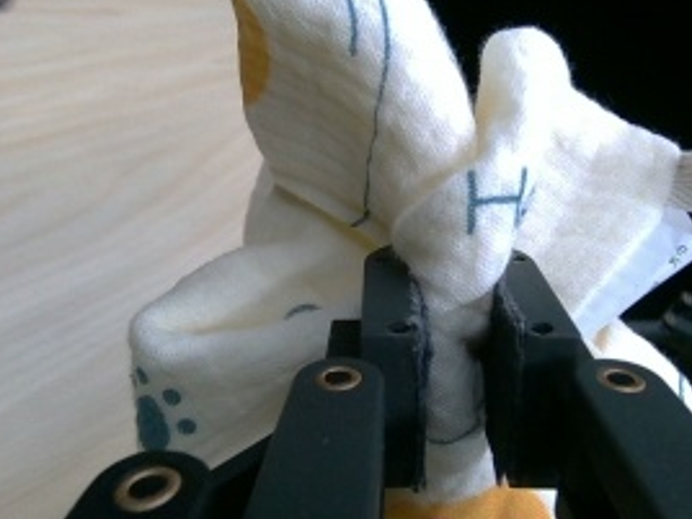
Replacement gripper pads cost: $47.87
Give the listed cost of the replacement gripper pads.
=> $47.87
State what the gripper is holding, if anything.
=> A white patterned cloth
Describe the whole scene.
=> A black gripper is pinching a bunched white cloth printed with blue marks and yellow-orange patches. A pale wood-grain surface lies to the left, and the upper right background is very dark.
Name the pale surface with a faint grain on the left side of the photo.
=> A light wood-grain surface
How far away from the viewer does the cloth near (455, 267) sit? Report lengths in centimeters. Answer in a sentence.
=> The cloth near (455, 267) sits 9.0 cm from the camera.
